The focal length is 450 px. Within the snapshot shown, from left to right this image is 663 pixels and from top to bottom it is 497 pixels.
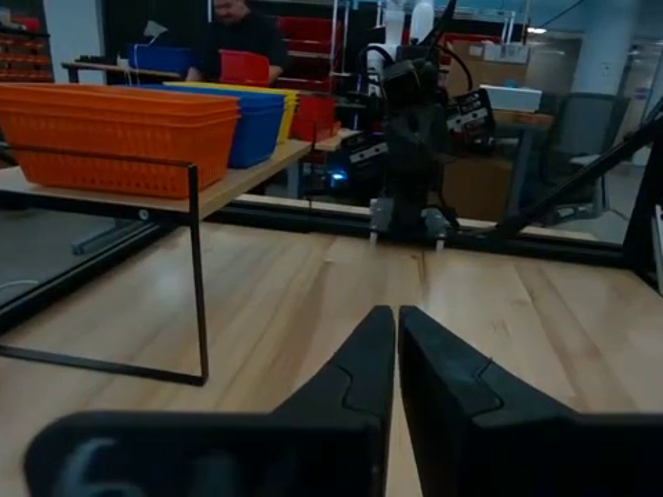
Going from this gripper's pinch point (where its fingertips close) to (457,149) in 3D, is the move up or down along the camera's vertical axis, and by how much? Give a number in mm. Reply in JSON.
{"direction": "up", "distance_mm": 144}

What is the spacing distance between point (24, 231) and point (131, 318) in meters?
3.109

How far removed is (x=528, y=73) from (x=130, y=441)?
9.745ft

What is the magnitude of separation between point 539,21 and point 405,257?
14.112 ft

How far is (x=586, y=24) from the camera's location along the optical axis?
391.5 centimetres

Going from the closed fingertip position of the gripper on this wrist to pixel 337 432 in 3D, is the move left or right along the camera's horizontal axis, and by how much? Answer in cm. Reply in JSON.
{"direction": "left", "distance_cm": 1.7}

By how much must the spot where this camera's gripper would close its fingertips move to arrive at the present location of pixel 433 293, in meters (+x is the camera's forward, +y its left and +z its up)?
(0.448, -0.111, -0.037)

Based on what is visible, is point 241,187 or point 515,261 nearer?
point 241,187

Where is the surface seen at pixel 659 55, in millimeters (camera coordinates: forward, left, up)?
(3882, -3010, 1769)

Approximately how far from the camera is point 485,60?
97.29 inches

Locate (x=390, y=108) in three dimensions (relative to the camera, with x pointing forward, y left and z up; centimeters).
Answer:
(55.8, -7.4, 17.5)

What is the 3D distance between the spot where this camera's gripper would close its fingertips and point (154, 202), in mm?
276

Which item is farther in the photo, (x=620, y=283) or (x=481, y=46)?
(x=481, y=46)

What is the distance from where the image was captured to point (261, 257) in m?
0.639

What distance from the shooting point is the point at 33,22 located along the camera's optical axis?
14.390 ft

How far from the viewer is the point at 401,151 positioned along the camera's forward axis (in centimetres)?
53.9

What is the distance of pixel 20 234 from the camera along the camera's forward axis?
2.957m

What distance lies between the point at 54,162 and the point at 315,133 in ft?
6.567

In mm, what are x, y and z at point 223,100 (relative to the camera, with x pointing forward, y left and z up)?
(368, 87, 120)

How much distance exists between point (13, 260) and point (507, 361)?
291.4cm

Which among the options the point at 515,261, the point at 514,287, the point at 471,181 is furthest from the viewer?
the point at 471,181

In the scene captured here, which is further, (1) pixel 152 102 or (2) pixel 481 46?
(2) pixel 481 46

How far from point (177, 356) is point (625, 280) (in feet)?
2.045

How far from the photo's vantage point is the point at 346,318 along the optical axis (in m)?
0.489

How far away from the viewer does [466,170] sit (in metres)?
2.447

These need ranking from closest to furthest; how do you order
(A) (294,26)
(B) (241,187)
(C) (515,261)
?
(B) (241,187), (C) (515,261), (A) (294,26)

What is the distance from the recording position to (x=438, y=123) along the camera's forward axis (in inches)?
20.57
